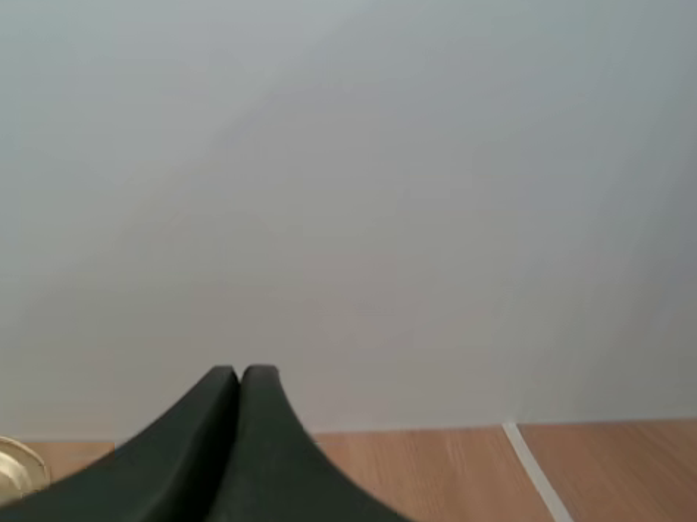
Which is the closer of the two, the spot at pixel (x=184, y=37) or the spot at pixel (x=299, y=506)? spot at pixel (x=299, y=506)
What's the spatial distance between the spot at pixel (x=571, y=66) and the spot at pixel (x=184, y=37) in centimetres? 29.4
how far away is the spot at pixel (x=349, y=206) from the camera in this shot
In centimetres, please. 45.9
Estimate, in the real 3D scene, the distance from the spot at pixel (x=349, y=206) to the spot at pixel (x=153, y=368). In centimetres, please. 22.3
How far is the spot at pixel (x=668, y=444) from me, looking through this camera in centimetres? 48.9
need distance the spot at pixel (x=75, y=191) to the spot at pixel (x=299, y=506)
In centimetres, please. 44.6
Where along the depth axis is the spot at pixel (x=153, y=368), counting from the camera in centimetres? 49.3
